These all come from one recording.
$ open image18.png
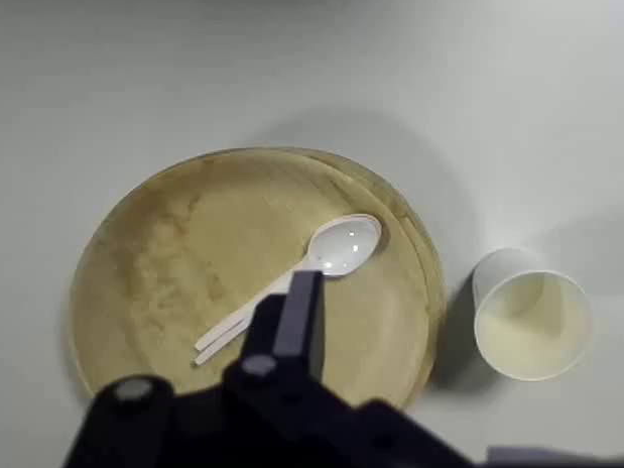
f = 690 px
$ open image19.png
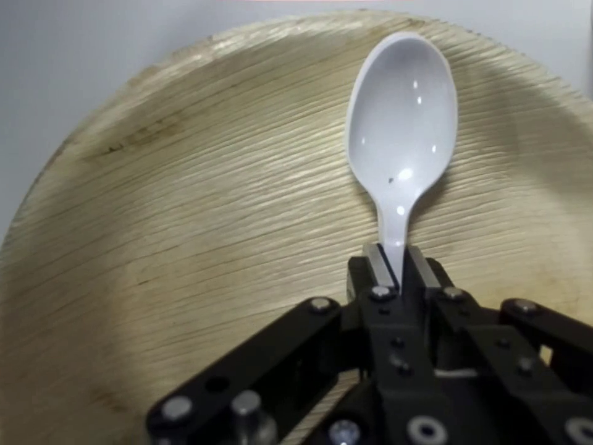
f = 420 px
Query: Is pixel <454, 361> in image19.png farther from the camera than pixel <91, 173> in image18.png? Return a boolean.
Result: false
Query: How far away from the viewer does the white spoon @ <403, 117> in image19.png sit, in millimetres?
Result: about 149 mm
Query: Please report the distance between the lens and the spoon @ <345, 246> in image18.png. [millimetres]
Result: about 484 mm
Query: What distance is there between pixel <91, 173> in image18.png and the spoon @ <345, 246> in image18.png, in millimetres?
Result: about 196 mm
